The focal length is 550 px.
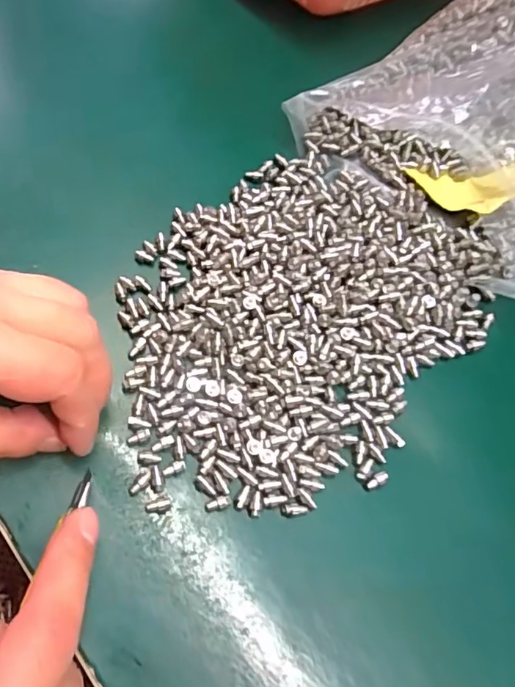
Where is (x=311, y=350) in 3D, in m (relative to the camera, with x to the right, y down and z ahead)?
(0.020, 0.002, 0.262)

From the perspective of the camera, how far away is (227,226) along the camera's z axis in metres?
0.280

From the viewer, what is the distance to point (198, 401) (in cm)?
24.0

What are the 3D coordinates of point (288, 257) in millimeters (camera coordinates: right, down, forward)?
(11, -44, 281)

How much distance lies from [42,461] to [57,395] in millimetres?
51

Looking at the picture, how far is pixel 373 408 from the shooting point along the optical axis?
260 mm

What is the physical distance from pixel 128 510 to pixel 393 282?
0.165 metres

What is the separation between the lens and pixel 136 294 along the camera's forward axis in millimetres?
256

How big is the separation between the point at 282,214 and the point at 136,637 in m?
0.204

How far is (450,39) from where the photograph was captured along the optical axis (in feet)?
1.161

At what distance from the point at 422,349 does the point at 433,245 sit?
5.8 centimetres

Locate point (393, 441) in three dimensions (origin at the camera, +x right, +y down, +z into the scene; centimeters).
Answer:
(5.3, 4.1, 25.5)

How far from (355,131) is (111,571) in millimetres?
262

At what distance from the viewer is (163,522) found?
22.0 cm

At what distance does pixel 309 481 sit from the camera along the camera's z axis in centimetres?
23.8

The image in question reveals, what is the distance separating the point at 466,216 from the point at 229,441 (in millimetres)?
183

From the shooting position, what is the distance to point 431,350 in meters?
0.279

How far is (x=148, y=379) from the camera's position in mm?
240
